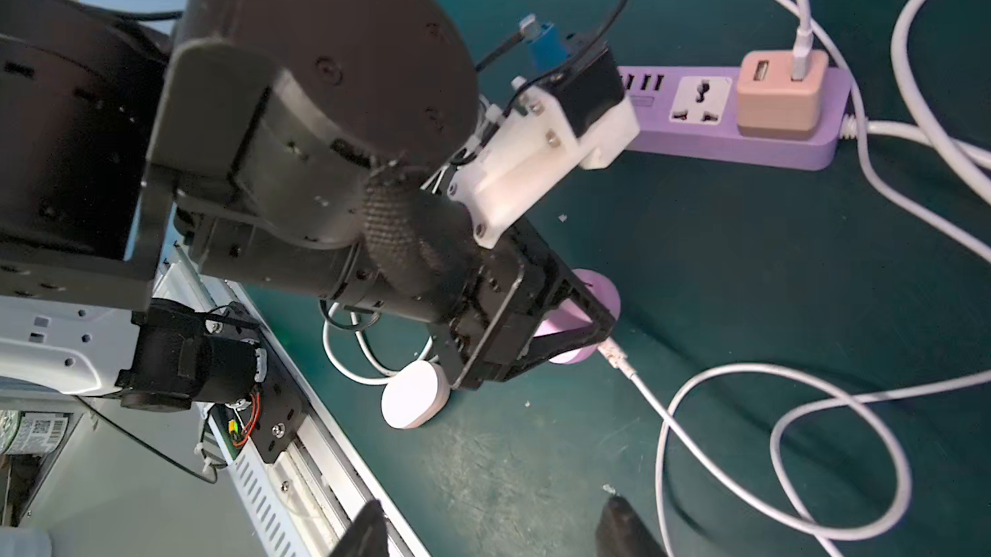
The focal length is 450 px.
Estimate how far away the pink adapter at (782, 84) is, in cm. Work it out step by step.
Physical size ≈ 4.8 cm
Edge pixels: (782, 50), (782, 137)
Size in pixels = 137 − 50 = 87 px
Depth = focal length × physical size ÷ size in pixels = 450 × 4.8 ÷ 87 = 24.8 cm
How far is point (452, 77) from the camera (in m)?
0.110
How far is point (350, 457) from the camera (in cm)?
41.4
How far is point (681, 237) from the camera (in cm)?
32.5
